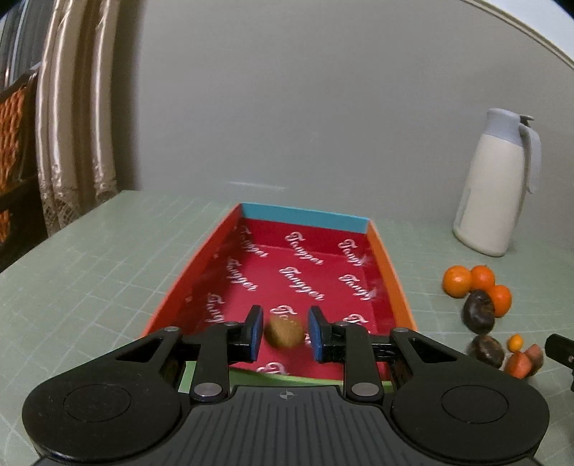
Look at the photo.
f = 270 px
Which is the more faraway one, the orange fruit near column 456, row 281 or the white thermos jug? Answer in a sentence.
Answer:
The white thermos jug is the farther one.
